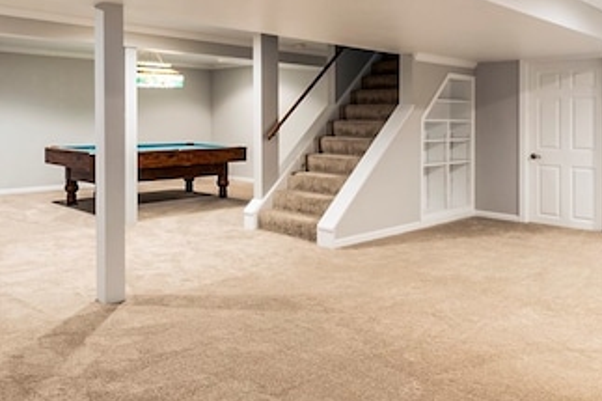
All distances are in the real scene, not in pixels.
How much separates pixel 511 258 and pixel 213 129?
24.0ft

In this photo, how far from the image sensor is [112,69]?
11.7 ft

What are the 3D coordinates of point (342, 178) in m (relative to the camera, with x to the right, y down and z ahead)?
(0.43, -0.27, 6.27)

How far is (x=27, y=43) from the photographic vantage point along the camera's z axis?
7.79 m

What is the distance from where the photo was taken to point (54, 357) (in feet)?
9.56

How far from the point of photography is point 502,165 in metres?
7.17

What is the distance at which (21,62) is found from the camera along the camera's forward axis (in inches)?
332

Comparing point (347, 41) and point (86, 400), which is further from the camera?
point (347, 41)

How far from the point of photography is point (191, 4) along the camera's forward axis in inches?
144

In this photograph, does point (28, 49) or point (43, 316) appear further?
point (28, 49)

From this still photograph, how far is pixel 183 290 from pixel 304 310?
931 mm

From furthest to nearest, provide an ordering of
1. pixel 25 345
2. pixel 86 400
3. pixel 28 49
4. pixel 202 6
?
pixel 28 49 > pixel 202 6 > pixel 25 345 > pixel 86 400

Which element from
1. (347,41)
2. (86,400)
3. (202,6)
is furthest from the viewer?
(347,41)

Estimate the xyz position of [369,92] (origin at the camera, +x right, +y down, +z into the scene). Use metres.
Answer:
(0.89, -1.44, 7.41)

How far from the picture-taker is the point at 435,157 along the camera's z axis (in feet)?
22.6

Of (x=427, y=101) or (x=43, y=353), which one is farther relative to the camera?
(x=427, y=101)

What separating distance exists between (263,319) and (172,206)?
14.6ft

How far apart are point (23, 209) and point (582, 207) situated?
6.77m

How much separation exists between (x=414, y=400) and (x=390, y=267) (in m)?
2.23

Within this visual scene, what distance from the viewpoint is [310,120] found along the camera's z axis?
10164mm

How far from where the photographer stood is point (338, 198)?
18.9 feet

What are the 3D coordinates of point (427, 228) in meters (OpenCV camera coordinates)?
(1.40, 0.28, 6.57)

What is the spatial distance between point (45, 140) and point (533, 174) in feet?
23.7
